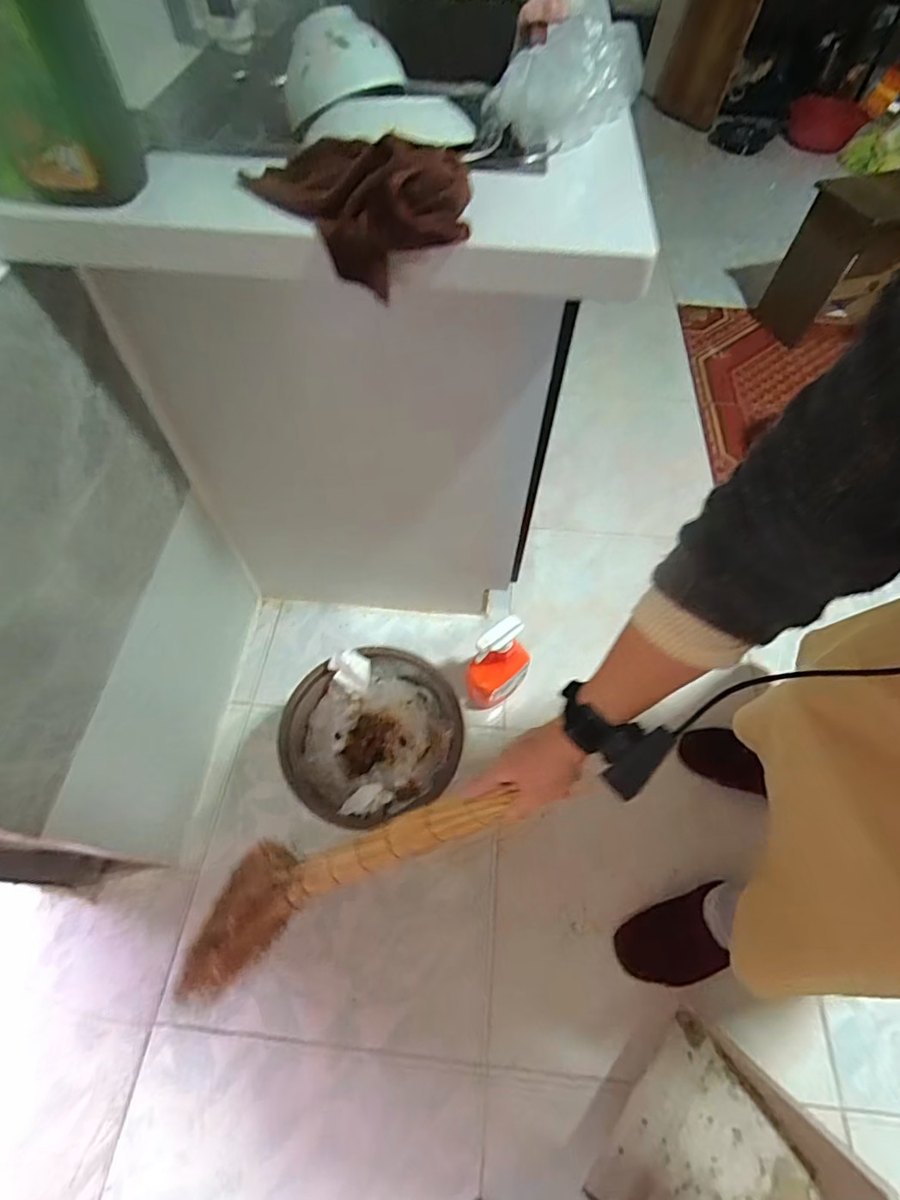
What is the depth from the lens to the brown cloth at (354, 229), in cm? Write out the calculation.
Edge pixels: (238, 181), (470, 181)
Physical span across the line of sight ≈ 20.0 cm
Apparent span = 470 - 238 = 232 px
Focal length ≈ 530 px
Depth = focal length × physical span / apparent span = 530 × 20.0 / 232 = 45.7 cm
